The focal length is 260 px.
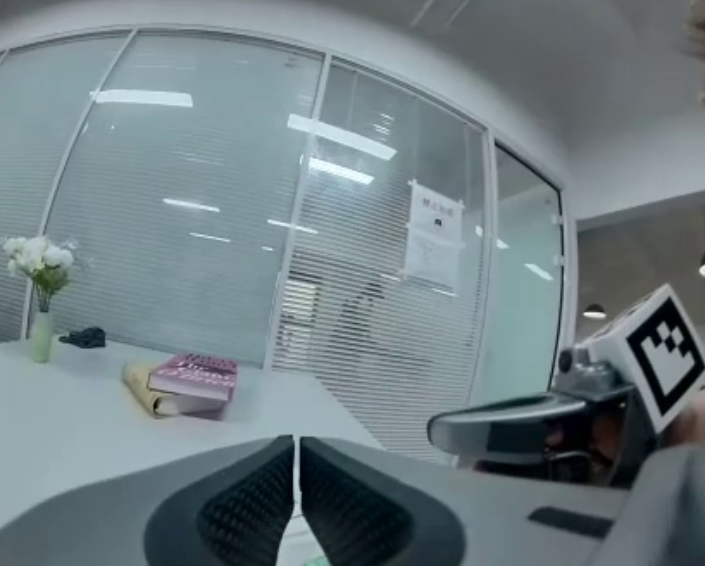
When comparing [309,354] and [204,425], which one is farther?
[309,354]

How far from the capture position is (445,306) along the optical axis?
133.0 centimetres

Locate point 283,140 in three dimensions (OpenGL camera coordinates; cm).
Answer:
(-28.8, 65.2, -108.7)

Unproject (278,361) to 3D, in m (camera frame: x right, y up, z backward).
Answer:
(-0.290, -0.315, -0.977)

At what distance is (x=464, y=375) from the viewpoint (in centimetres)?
136.1

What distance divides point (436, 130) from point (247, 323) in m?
1.498

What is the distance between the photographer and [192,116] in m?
0.943

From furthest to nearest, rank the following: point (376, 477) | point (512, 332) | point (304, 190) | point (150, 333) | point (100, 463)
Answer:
point (512, 332)
point (304, 190)
point (150, 333)
point (100, 463)
point (376, 477)

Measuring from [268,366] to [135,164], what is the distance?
1.042 m

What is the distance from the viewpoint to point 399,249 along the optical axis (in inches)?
48.96

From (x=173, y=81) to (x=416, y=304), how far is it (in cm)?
161.3

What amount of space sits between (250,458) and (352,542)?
0.148 ft

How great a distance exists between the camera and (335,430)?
50.9cm

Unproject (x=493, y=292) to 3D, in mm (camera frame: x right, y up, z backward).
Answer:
(825, -44, -1486)

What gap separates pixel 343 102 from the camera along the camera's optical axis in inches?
48.64

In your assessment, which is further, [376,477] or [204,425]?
[204,425]

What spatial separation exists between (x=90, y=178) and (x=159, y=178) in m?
0.337

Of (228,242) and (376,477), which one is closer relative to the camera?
(376,477)

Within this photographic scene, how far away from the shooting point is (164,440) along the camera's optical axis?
0.286 m

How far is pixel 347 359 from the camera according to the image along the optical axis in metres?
1.094

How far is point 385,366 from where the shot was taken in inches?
45.78

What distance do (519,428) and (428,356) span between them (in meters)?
1.191

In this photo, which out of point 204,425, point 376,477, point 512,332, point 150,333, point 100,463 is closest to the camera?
point 376,477
